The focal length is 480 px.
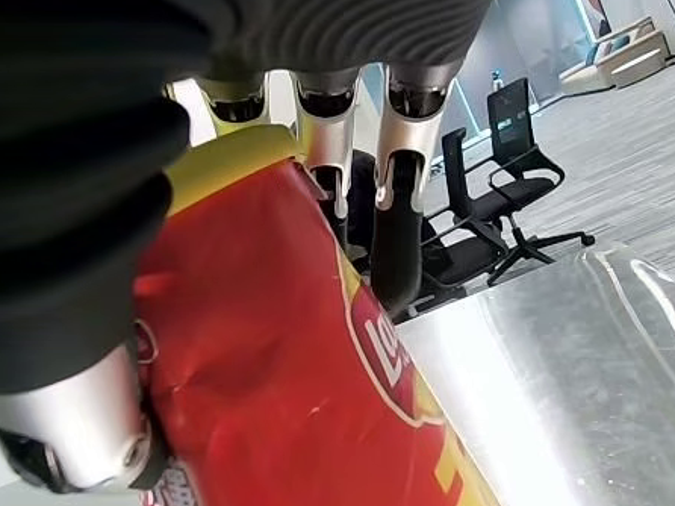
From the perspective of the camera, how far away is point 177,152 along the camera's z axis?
0.06 meters

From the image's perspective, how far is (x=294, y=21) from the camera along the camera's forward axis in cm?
7.2

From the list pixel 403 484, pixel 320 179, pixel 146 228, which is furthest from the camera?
pixel 320 179

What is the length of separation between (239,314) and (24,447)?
0.04m

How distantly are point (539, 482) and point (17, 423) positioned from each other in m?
0.28

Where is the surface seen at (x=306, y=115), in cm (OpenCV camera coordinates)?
(-0.8, -3.7, 12.8)

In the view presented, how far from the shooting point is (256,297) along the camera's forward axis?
83 millimetres

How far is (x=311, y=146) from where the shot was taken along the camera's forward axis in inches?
5.35

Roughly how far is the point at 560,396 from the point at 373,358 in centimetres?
29.0

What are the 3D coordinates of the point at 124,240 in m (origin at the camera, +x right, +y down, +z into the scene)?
(-0.025, -0.002, 0.056)

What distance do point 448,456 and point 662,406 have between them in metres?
0.25

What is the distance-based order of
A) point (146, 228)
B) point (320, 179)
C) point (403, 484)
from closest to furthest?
point (146, 228) < point (403, 484) < point (320, 179)

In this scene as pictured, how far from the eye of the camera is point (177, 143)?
0.06 metres

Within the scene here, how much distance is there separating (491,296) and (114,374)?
0.54m

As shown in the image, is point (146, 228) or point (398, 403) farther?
point (398, 403)

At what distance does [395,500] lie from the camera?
0.272 ft

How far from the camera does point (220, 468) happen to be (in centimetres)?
7.6

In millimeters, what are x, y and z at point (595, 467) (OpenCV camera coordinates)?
(137, 114, 258)

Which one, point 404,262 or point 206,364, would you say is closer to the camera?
point 206,364

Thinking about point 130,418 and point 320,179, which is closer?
point 130,418

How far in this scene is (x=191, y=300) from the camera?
0.265 feet

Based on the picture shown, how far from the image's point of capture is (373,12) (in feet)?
0.24

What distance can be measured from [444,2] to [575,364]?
13.55 inches
